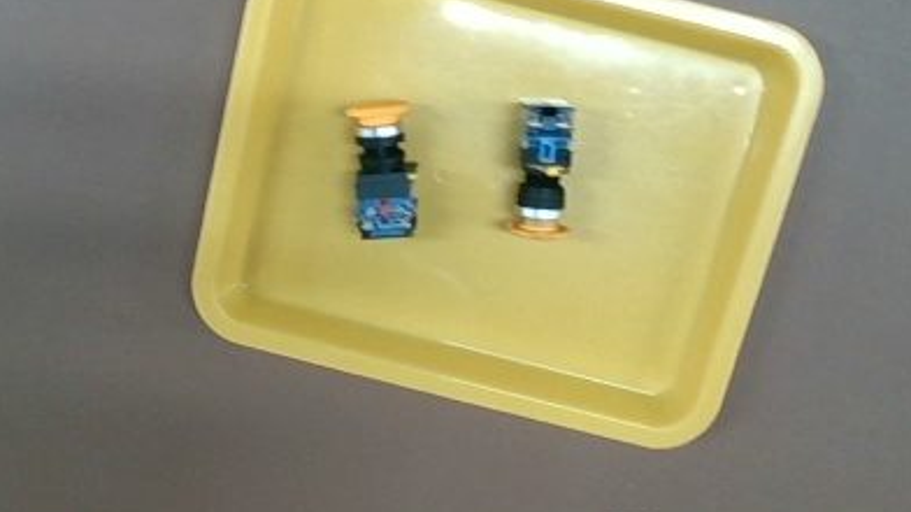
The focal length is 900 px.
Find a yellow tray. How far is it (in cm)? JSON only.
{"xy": [658, 301], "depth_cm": 56.5}
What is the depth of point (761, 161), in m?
0.532
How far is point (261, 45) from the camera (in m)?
0.528
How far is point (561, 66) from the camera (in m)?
0.544
